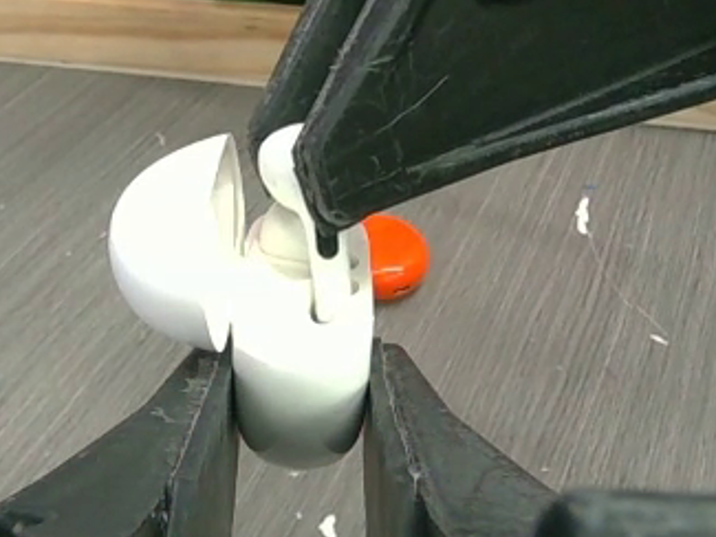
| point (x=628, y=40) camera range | 5.0 inches |
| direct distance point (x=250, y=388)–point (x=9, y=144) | 17.0 inches |
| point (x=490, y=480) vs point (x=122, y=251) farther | Point (x=122, y=251) |
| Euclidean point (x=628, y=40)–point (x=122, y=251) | 3.1 inches |
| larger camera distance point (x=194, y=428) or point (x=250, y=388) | Point (x=250, y=388) |
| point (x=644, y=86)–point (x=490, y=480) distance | 2.7 inches |
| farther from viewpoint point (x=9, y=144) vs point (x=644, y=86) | Point (x=9, y=144) |
